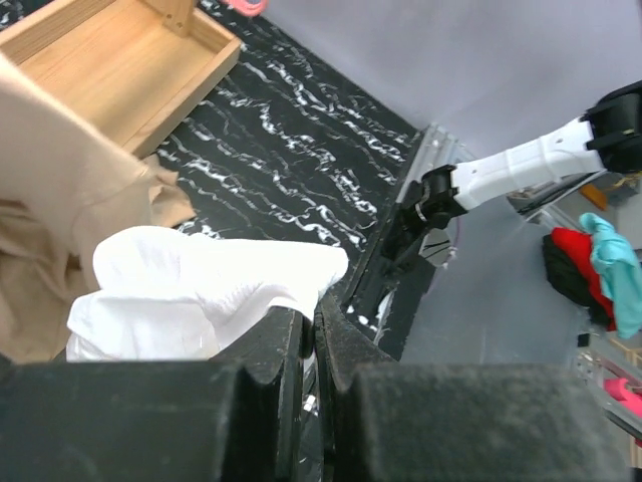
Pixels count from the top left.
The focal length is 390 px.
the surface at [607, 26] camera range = 63.3cm
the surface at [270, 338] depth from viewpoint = 9.0cm
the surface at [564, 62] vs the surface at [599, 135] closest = the surface at [599, 135]
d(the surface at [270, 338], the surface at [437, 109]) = 89.6cm
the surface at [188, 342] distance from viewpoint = 15.5cm
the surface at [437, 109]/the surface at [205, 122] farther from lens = the surface at [437, 109]
